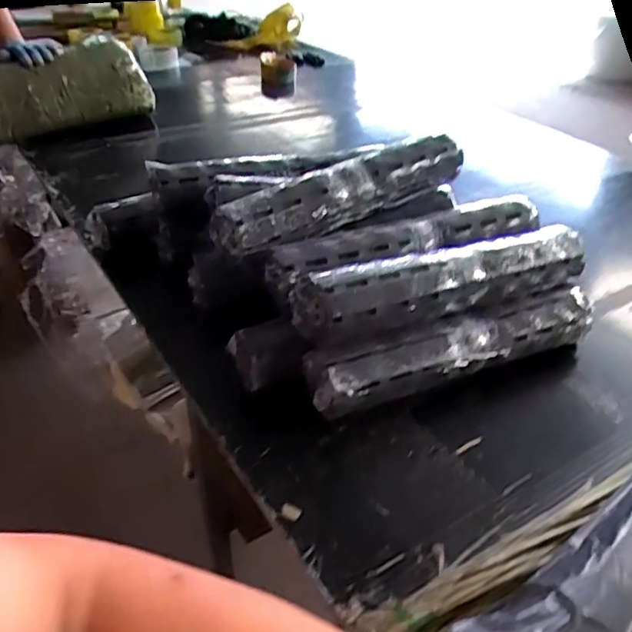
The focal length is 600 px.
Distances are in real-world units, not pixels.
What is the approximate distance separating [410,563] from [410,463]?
0.12 metres

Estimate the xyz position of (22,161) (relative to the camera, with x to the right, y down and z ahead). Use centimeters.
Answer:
(-77.5, -40.8, 158.2)

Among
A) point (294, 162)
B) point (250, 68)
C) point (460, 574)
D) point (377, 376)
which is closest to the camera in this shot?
point (460, 574)

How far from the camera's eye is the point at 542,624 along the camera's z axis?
44.5 cm

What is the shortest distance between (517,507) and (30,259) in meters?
1.82

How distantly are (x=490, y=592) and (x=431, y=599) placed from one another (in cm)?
5.6

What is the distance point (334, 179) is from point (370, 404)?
1.076 feet

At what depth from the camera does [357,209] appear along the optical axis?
2.774ft

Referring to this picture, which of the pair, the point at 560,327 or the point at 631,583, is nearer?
the point at 631,583

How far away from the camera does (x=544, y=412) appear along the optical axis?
72.5cm

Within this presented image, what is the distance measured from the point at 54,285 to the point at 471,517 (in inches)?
65.17

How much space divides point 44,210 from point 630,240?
63.08 inches

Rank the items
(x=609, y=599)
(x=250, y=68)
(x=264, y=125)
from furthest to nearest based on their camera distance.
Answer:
(x=250, y=68) > (x=264, y=125) > (x=609, y=599)

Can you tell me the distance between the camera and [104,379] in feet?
5.24

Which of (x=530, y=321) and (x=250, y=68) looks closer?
(x=530, y=321)

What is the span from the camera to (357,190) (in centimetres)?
84.5

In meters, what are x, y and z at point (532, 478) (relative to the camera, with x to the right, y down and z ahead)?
(0.231, 0.174, 0.639)

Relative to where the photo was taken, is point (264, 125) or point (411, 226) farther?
point (264, 125)

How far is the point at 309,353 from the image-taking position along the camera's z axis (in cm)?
69.7

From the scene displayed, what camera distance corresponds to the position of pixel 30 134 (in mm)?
1508

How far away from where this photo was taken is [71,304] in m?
1.84

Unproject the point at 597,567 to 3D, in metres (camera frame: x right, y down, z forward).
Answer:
(0.229, 0.204, 0.485)

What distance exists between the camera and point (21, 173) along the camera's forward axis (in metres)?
1.68
